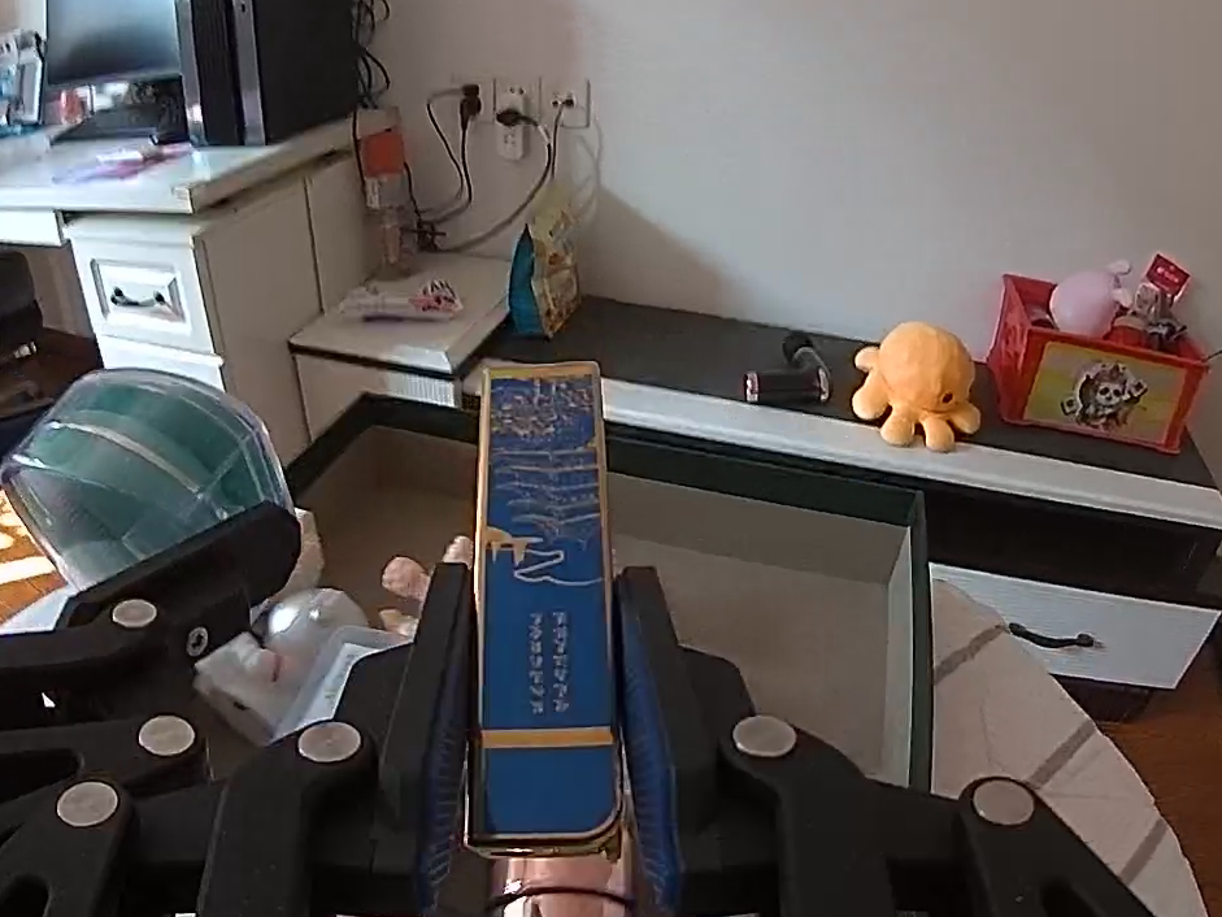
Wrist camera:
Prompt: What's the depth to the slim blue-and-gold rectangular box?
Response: 10.6 centimeters

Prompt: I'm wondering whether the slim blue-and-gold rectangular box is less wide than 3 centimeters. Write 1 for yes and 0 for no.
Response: 1

